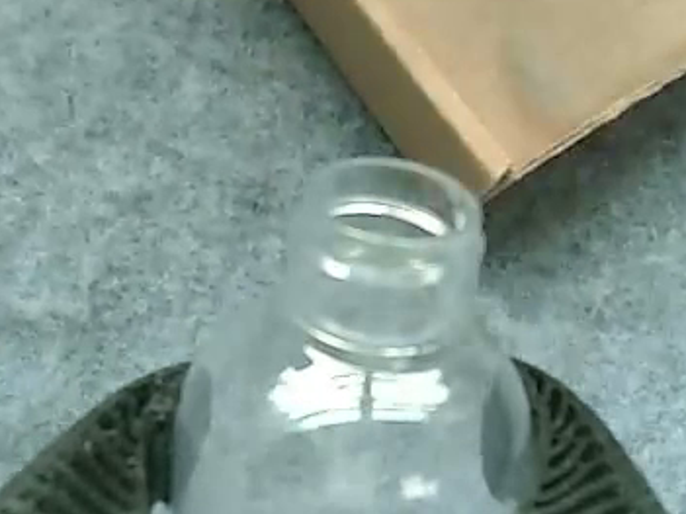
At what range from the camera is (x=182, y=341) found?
199 mm

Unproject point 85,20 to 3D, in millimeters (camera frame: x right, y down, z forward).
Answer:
(-61, -56, 207)

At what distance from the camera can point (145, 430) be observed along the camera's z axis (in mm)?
110

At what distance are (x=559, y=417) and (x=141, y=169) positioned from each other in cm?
12.4

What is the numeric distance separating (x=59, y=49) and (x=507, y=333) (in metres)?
0.12

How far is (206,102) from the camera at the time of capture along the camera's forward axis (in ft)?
0.68

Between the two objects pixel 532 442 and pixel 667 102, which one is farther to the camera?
pixel 667 102

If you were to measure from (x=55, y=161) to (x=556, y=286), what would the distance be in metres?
0.12

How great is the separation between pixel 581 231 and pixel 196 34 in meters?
0.10

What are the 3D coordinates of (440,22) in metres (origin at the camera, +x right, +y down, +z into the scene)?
(0.024, -0.058, 0.215)

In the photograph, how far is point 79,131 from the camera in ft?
0.67

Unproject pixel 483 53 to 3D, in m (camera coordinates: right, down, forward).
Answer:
(0.034, -0.050, 0.215)

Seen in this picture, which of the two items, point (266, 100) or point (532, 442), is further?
point (266, 100)

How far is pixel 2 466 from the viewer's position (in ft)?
0.63

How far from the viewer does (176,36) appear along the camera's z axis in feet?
0.68

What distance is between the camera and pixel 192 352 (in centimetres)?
19.9

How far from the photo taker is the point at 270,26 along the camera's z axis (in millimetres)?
211

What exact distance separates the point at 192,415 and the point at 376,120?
0.11 m

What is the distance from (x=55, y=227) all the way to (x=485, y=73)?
0.11m

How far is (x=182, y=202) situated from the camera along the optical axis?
20.3 centimetres
